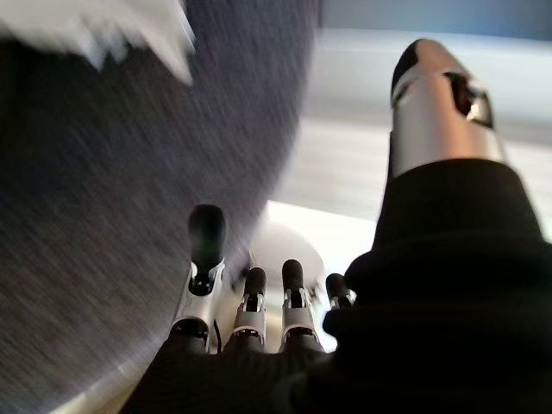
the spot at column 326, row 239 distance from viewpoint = 1.21 m
